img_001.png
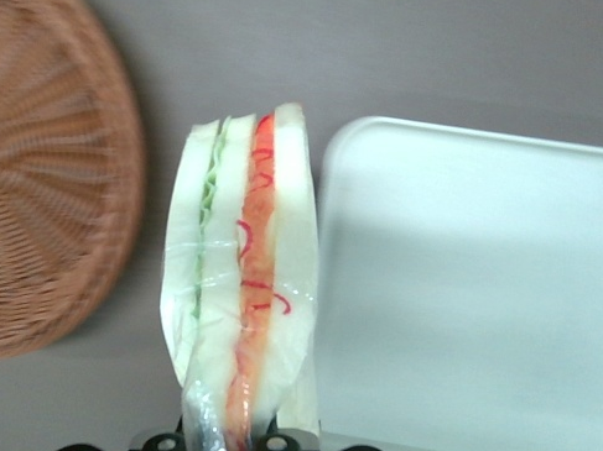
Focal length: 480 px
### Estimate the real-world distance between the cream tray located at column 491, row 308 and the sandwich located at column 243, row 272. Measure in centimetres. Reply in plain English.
The distance of the cream tray located at column 491, row 308 from the sandwich located at column 243, row 272 is about 26.5 centimetres.

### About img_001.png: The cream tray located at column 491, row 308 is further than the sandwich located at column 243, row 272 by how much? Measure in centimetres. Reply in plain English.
The range offset of the cream tray located at column 491, row 308 beyond the sandwich located at column 243, row 272 is 21.0 centimetres.

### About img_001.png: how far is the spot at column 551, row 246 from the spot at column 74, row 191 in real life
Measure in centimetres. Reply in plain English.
distance from the spot at column 74, row 191 to the spot at column 551, row 246 is roughly 34.0 centimetres

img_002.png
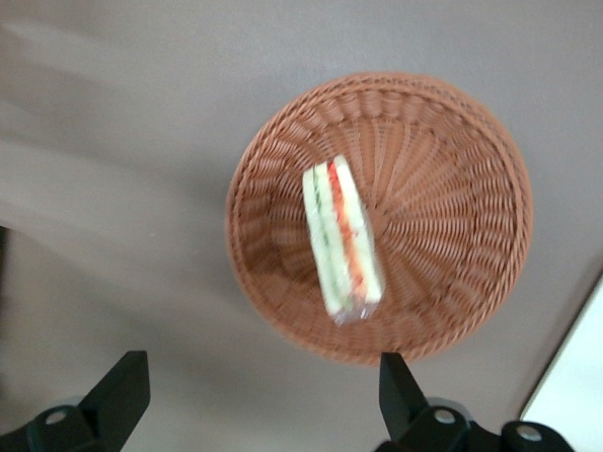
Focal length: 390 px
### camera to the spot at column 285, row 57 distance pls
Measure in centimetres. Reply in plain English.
Looking through the camera, the spot at column 285, row 57 is about 39.8 centimetres away.

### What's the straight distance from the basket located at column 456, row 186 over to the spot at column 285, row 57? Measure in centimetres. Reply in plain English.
The straight-line distance between the basket located at column 456, row 186 and the spot at column 285, row 57 is 21.8 centimetres.

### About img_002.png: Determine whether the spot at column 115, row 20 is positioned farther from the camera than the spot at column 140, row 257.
no

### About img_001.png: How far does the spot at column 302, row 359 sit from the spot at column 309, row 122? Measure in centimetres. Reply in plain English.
The spot at column 309, row 122 and the spot at column 302, row 359 are 23.3 centimetres apart.

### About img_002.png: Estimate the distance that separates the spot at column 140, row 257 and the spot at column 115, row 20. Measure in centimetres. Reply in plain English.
The vector from the spot at column 140, row 257 to the spot at column 115, row 20 has a length of 25.3 centimetres.

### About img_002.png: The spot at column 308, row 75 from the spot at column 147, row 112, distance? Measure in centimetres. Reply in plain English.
From the spot at column 308, row 75 to the spot at column 147, row 112 it is 17.5 centimetres.

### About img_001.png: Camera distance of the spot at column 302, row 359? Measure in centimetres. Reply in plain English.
The spot at column 302, row 359 lies at roughly 13.3 centimetres from the camera.

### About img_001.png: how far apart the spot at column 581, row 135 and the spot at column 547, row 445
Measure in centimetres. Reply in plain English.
The distance of the spot at column 581, row 135 from the spot at column 547, row 445 is about 23.2 centimetres.

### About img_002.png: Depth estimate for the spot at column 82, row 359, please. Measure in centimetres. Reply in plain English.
From the lens, the spot at column 82, row 359 is about 49.7 centimetres away.

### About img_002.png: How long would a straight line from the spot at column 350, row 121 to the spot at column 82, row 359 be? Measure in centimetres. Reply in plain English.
The distance separating the spot at column 350, row 121 and the spot at column 82, row 359 is roughly 44.3 centimetres.

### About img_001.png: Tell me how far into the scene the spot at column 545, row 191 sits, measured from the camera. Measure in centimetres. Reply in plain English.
The spot at column 545, row 191 has a depth from the camera of 33.7 centimetres.

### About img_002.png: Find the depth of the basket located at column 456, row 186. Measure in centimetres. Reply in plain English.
The basket located at column 456, row 186 appears at a camera distance of 40.6 centimetres.

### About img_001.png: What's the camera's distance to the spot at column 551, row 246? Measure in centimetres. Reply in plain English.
The image puts the spot at column 551, row 246 at a depth of 34.3 centimetres.

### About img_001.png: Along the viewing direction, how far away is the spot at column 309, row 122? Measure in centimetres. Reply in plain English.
The image puts the spot at column 309, row 122 at a depth of 33.9 centimetres.

